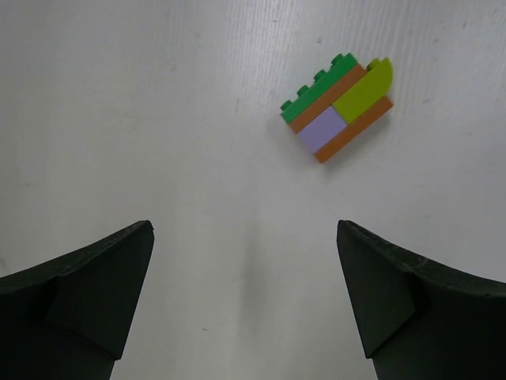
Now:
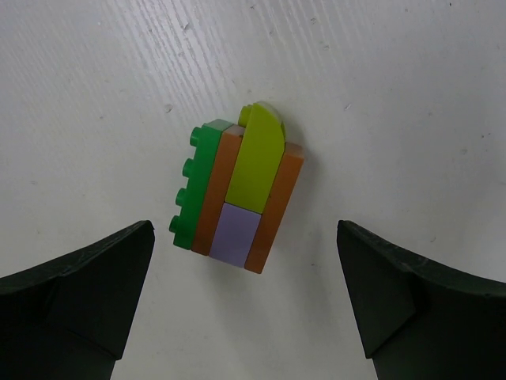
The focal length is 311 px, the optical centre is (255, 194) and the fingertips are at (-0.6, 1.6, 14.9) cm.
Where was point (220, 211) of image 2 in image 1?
[323, 110]
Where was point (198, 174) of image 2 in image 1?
[324, 82]
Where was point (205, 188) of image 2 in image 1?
[322, 92]
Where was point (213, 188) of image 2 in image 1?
[327, 94]
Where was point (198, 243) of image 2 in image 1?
[295, 122]
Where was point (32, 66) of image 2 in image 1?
out of view
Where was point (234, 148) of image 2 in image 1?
[358, 76]
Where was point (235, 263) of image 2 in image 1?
[309, 148]
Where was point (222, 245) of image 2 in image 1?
[309, 132]
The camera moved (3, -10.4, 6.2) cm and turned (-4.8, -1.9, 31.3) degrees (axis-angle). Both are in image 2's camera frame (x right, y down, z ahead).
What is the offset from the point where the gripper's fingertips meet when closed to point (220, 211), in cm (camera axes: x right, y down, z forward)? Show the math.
In image 1: (323, 110)
Lens distortion: small
Without the rotation = (323, 110) rotated by (4.8, 1.9, -31.3) degrees = (273, 55)
Parallax in y = 55 - 211 = -156 px
Pixels from centre = 55 - 194 = -139 px
Depth = (focal length * move down - pixels from centre * move ahead) / parallax = (311 * (-10.4) - (-139) * 6.2) / (-156) = (-3234.4 - (-861.8)) / (-156) = -2372.6 / (-156) = 15.2 cm
Right of the camera = (x - centre x) * depth / focal length = (220 - 255) * 15.2 / 311 = -1.7 cm
Down from the camera = (y - centre y) * depth / focal length = (211 - 194) * 15.2 / 311 = 0.8 cm
Offset = (right, down, depth) - fingertips = (-1.7, 0.8, 15.2) - (-0.6, 1.6, 14.9) = (-1.1, -0.8, 0.3) cm
Between the fingers? maybe
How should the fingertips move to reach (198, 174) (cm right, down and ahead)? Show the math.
In image 1: (324, 82)
Lens distortion: small
Without the rotation = (324, 82) rotated by (4.8, 1.9, -31.3) degrees = (259, 29)
Parallax in y = 29 - 174 = -145 px
Pixels from centre = 29 - 194 = -165 px
Depth = (focal length * move down - pixels from centre * move ahead) / parallax = (311 * (-10.4) - (-165) * 6.2) / (-145) = (-3234.4 - (-1023)) / (-145) = -2211.4 / (-145) = 15.3 cm
Right of the camera = (x - centre x) * depth / focal length = (198 - 255) * 15.3 / 311 = -2.8 cm
Down from the camera = (y - centre y) * depth / focal length = (174 - 194) * 15.3 / 311 = -1.0 cm
Offset = (right, down, depth) - fingertips = (-2.8, -1.0, 15.3) - (-0.6, 1.6, 14.9) = (-2.2, -2.6, 0.4) cm
Between the fingers? no
